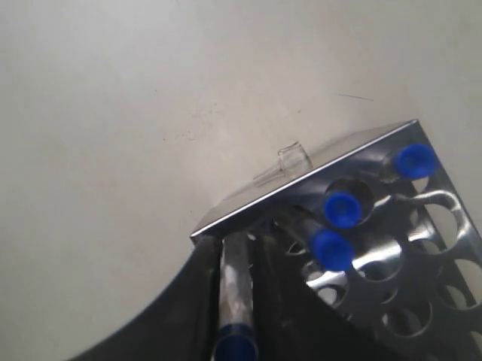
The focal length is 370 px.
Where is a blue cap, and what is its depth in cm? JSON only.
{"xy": [416, 162], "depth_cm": 12.7}
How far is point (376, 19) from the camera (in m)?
0.248
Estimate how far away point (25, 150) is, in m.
0.249
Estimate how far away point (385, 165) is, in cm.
15.8
